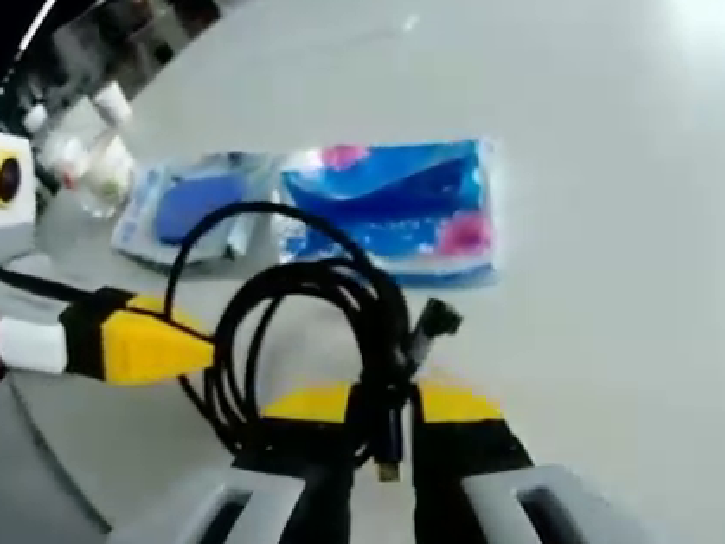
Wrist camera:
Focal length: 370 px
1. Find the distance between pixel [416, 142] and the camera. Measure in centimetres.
About 26.2 cm
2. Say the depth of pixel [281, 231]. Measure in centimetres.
About 22.6 cm
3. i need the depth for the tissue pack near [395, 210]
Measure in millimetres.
About 215 mm
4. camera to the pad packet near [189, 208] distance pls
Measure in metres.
About 0.303 m
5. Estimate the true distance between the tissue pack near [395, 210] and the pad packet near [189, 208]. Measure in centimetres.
About 19.8 cm
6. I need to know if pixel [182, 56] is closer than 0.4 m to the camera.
No
